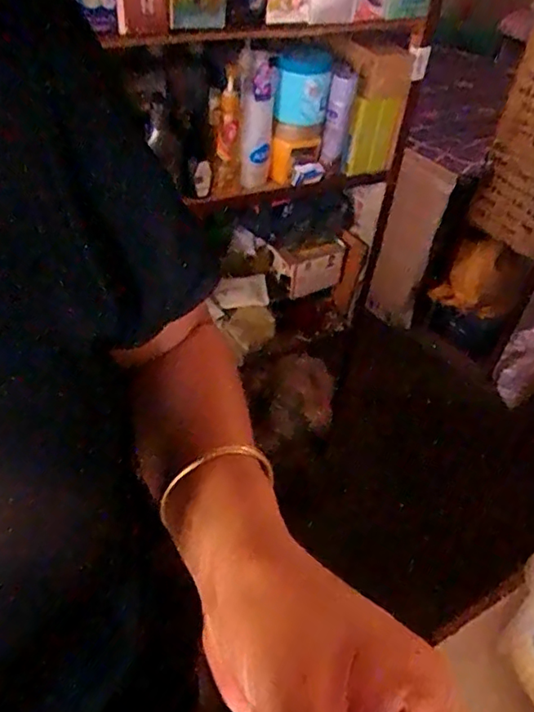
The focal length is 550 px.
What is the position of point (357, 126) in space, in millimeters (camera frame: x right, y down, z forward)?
(170, -432, 1039)

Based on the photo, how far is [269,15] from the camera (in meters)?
0.832

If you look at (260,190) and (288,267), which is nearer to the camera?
(260,190)

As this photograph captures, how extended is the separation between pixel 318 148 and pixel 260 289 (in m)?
0.374

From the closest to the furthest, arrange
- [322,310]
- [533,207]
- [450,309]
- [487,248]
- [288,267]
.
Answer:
[288,267] < [322,310] < [533,207] < [487,248] < [450,309]

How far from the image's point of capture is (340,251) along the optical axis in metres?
1.350

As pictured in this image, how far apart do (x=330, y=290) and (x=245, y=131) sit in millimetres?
533

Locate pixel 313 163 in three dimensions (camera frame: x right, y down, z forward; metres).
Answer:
(0.087, -0.357, 1.023)

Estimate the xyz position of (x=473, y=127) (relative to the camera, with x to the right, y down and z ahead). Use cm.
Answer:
(69.1, -76.5, 184.9)

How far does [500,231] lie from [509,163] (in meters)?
0.238

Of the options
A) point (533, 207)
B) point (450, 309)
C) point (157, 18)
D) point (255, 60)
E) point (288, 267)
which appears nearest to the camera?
point (157, 18)

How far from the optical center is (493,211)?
1855mm

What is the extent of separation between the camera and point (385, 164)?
42.95 inches

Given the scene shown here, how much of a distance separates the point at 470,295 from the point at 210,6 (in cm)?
159.5

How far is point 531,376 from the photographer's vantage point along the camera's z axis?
6.873 ft

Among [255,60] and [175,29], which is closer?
[175,29]

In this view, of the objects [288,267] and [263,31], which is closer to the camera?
[263,31]

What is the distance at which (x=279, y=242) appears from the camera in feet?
4.097

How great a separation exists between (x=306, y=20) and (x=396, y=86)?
21.5 centimetres

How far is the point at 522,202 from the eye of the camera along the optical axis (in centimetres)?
175.0

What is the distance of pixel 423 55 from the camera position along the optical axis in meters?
0.978

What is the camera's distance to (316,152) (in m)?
1.021

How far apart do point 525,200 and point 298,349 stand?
0.911 meters
